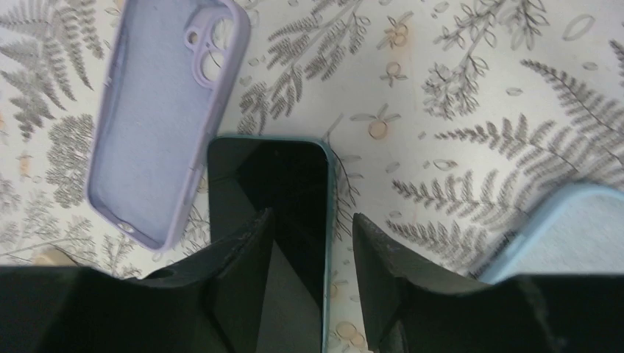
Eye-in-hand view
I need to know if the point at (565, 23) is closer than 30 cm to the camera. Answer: yep
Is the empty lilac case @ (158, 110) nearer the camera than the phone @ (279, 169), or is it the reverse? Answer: phone
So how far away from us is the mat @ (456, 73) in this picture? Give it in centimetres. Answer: 13.4
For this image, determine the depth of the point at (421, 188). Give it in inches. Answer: 5.8
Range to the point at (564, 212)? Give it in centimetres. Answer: 12.6
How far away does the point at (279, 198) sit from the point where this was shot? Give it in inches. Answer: 6.4
